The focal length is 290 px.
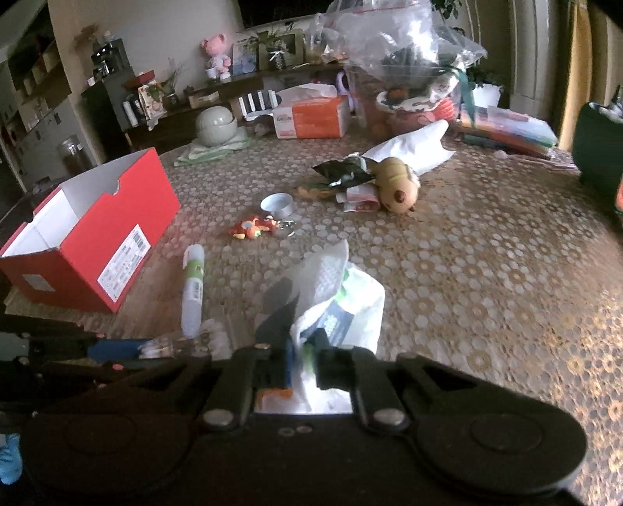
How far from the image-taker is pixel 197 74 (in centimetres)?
181.6

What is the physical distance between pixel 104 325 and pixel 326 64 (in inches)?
65.42

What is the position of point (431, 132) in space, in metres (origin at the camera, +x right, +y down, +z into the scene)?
(0.188, -0.199, 0.371)

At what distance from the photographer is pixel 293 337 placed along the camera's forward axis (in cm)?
12.7

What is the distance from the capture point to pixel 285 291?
160 millimetres

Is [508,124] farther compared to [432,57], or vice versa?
[508,124]

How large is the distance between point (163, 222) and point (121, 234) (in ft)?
0.286

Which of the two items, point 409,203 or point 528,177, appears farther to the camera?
point 528,177

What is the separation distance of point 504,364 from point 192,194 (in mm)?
467

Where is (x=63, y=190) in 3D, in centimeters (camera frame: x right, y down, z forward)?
(-47.1, -14.6, 40.4)

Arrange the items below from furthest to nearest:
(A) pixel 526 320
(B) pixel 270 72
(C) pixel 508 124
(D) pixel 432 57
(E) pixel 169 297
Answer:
1. (B) pixel 270 72
2. (C) pixel 508 124
3. (D) pixel 432 57
4. (E) pixel 169 297
5. (A) pixel 526 320

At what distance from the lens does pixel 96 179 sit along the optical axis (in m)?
0.383

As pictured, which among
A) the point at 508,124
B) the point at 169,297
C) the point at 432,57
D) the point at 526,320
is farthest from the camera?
the point at 508,124

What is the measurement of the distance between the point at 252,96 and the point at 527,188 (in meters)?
1.859

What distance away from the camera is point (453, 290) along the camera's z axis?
0.230 metres

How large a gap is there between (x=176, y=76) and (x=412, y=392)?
2644mm

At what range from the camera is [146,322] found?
26.1cm

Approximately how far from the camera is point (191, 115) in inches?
69.71

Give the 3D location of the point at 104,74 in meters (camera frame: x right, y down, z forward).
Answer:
(-1.786, -1.701, 1.668)

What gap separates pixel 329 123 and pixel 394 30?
0.693ft

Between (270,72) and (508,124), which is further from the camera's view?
(270,72)

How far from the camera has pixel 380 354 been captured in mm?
204

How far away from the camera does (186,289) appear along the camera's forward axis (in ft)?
0.811
